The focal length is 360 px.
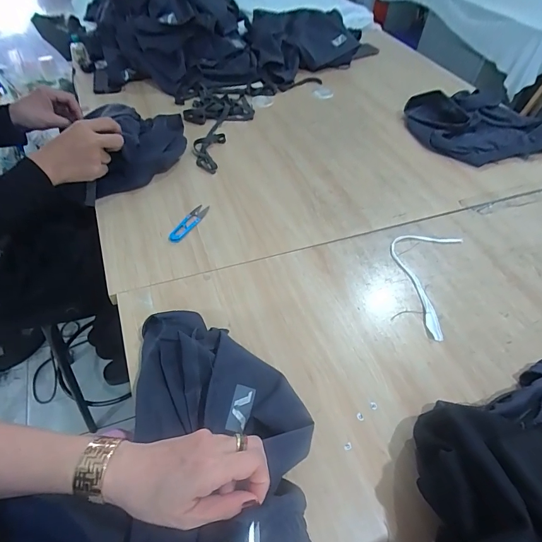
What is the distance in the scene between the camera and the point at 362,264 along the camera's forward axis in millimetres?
667

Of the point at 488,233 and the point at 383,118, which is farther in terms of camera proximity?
the point at 383,118

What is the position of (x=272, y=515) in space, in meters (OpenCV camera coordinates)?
(0.002, 0.209, 0.293)

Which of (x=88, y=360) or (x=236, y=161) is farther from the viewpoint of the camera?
(x=88, y=360)

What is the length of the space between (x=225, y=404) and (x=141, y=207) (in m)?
0.47

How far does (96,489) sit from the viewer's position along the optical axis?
27.1 cm

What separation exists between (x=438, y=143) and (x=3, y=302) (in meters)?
1.05

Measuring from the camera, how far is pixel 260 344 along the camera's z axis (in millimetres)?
550

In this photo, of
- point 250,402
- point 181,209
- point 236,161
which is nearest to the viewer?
point 250,402

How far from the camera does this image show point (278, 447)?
373 millimetres

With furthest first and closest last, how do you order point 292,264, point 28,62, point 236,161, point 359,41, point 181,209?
point 28,62, point 359,41, point 236,161, point 181,209, point 292,264

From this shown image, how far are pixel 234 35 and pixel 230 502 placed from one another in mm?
1287

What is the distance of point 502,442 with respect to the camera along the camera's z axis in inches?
15.20

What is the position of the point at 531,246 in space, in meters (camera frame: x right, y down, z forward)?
(0.511, -0.046, 0.725)

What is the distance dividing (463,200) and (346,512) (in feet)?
2.22

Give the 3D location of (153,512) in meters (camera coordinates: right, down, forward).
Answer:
(-0.092, 0.188, 0.266)

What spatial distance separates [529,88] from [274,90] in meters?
1.30

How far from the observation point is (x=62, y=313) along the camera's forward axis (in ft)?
2.46

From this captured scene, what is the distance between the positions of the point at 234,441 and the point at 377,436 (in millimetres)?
249

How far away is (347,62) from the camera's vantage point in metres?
1.27

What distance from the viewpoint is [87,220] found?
74.0cm

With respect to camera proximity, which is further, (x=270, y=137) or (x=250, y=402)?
(x=270, y=137)

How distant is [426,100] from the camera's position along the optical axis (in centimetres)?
99.5
